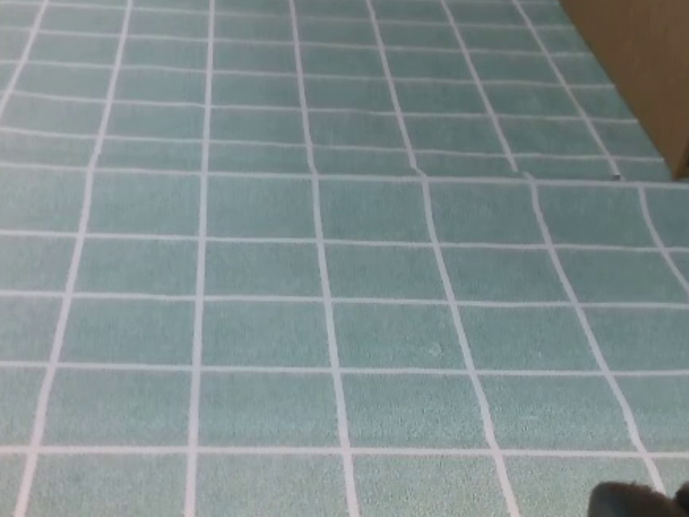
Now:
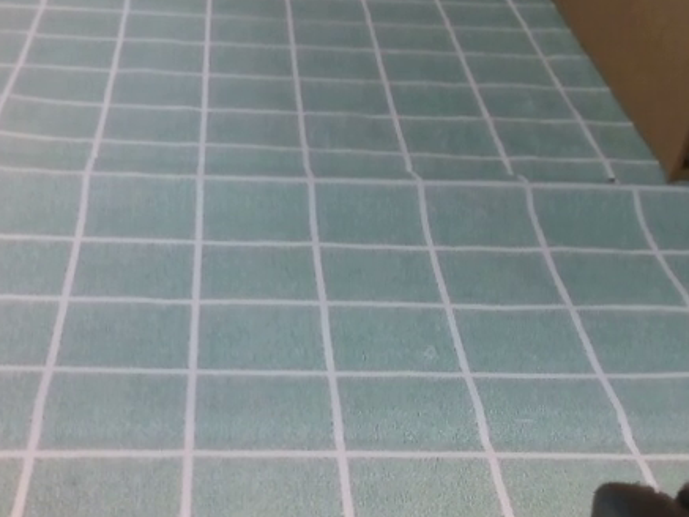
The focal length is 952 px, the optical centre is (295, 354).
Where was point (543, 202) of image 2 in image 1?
[548, 199]
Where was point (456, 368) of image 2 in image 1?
[461, 364]
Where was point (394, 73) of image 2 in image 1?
[399, 70]
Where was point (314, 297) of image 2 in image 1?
[318, 293]
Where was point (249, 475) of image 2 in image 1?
[254, 472]
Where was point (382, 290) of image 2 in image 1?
[386, 287]
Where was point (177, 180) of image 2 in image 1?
[181, 176]
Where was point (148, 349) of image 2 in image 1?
[152, 345]
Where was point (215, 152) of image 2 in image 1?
[219, 148]
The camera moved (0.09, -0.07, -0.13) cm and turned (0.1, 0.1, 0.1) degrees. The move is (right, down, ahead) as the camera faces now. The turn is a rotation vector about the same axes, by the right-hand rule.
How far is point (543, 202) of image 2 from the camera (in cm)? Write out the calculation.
Same point in image 1: (548, 199)
Lens distortion: small
Without the rotation = (548, 199) rotated by (-0.1, -0.1, -0.1) degrees = (546, 200)
Parallax in x = 546 - 543 = 3 px, too small to triangulate
Estimated depth: about 41.2 cm
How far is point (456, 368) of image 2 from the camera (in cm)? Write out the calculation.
Same point in image 1: (461, 364)
Lens distortion: small
Without the rotation = (461, 364) rotated by (-0.1, -0.1, -0.1) degrees = (459, 365)
Parallax in x = 459 - 456 = 3 px, too small to triangulate
Estimated depth: about 32.6 cm
